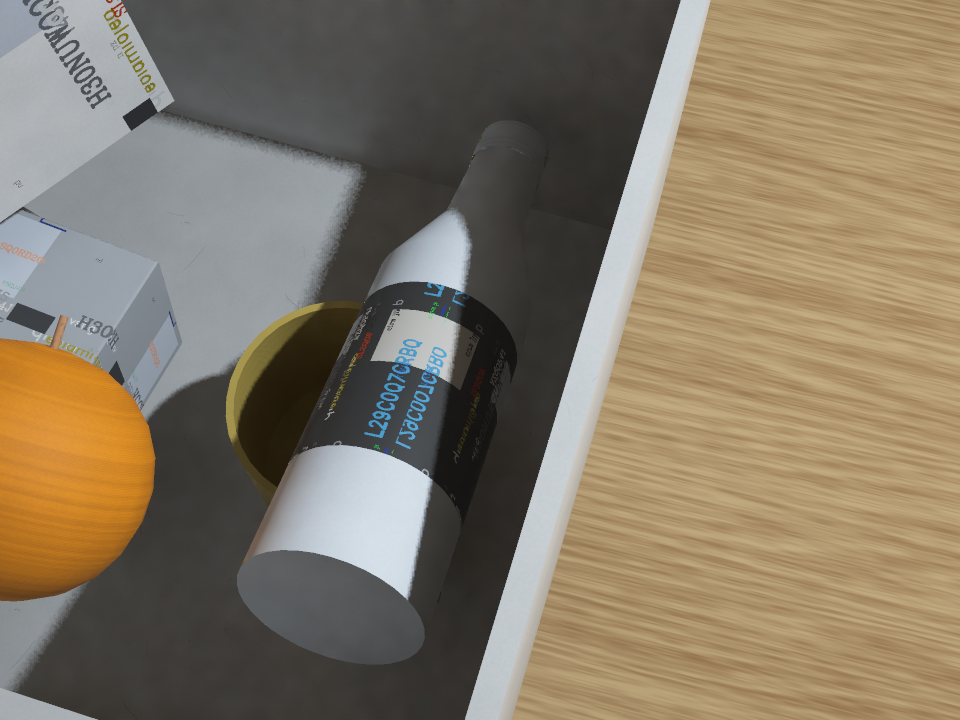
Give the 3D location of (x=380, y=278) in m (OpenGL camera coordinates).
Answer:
(-0.036, 0.029, -0.456)

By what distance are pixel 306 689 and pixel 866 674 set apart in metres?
0.234

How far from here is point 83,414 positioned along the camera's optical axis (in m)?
0.361

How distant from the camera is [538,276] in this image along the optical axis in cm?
59.9

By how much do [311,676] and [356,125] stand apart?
0.248 metres

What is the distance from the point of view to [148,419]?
1.882 ft

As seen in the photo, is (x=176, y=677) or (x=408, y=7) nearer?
(x=408, y=7)

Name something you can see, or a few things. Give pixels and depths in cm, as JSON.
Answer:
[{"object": "bottle", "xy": [403, 425], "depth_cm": 39.8}]

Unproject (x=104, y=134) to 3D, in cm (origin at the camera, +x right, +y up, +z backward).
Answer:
(-13.1, 7.9, -44.6)

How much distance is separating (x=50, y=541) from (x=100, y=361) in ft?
0.335

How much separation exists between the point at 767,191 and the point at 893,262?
0.224ft

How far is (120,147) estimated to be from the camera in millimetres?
627

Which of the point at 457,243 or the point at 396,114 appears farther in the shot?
the point at 396,114

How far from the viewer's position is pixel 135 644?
21.11 inches

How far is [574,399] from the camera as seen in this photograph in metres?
0.345

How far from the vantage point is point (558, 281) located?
0.598m

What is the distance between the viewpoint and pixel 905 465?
22.31 inches
